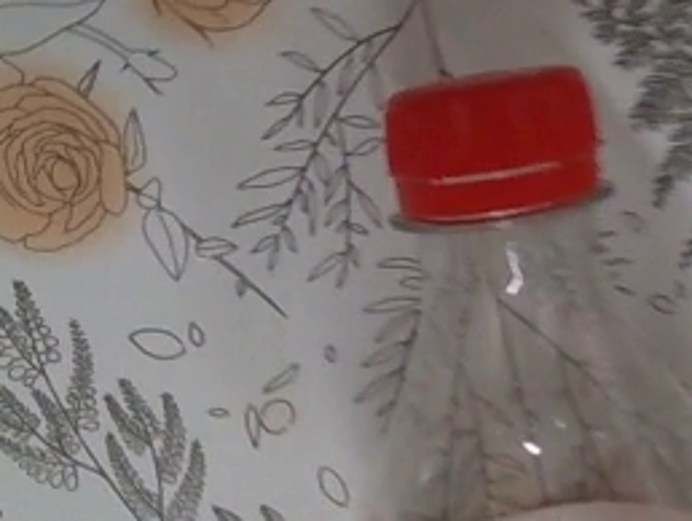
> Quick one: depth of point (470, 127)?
About 5.3 inches.
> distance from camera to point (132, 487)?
Its depth is about 7.2 inches.
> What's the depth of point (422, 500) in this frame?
Somewhere near 7.5 inches.
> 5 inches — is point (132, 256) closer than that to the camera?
no
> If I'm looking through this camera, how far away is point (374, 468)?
Roughly 7.4 inches.
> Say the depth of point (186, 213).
Maybe 7.0 inches.
